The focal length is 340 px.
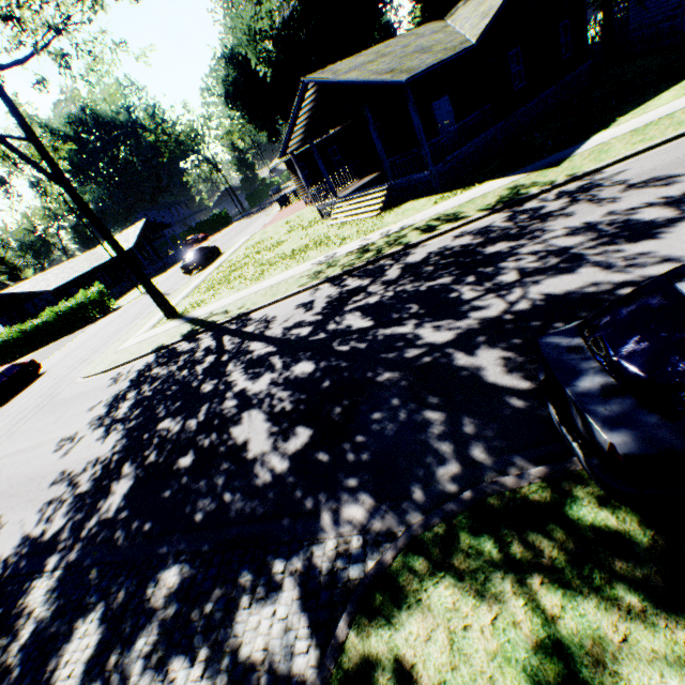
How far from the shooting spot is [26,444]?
12594 mm

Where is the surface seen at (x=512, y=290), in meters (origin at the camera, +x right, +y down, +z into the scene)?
(3.38, -1.03, 6.82)

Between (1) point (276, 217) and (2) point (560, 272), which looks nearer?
(2) point (560, 272)

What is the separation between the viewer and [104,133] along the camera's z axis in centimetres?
7344

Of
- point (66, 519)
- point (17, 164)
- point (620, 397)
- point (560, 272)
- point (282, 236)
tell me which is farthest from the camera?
point (282, 236)

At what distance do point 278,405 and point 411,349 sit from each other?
2.98m

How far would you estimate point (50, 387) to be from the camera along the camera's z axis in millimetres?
18547

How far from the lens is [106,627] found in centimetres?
459

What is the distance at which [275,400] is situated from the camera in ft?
24.2

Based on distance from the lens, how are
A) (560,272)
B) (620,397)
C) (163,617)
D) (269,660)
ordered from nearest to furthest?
1. (620,397)
2. (269,660)
3. (163,617)
4. (560,272)

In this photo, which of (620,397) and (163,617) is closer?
(620,397)

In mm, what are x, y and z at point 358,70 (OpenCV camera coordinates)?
(675, -11843, 14891)

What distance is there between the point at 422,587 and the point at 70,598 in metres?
5.62

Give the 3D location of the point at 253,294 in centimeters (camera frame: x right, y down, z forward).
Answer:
(-394, -210, 1509)

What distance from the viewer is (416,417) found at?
205 inches

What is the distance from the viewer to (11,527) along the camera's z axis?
26.4ft

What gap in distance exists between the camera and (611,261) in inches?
243

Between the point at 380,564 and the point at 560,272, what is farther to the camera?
the point at 560,272

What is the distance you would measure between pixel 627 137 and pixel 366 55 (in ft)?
41.1

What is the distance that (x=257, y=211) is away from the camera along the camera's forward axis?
61.0 metres

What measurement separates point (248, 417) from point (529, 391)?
210 inches

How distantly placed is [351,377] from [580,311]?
406cm

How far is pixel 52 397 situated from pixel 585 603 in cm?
2111
